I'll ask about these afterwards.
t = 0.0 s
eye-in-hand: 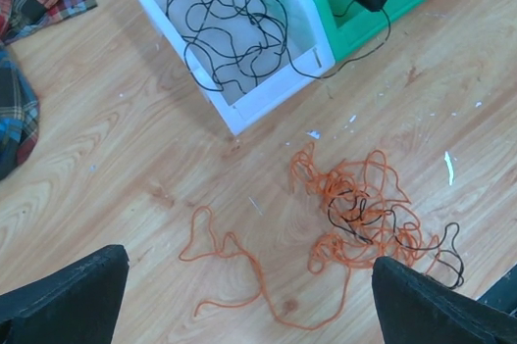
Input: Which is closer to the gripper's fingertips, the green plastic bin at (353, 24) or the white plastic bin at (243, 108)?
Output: The white plastic bin.
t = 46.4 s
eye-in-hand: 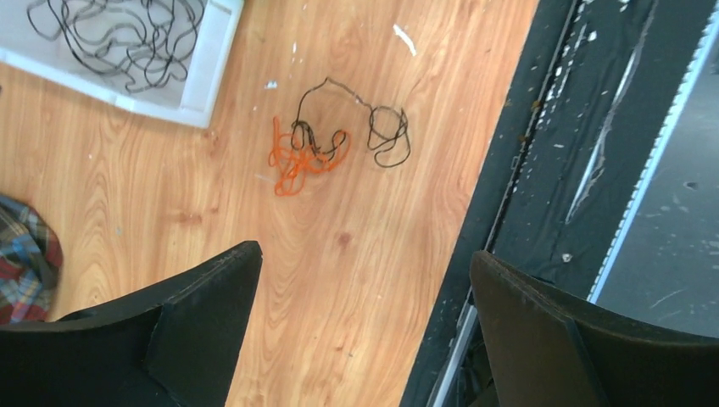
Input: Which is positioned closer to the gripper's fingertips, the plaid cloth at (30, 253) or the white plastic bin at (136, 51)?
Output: The white plastic bin.
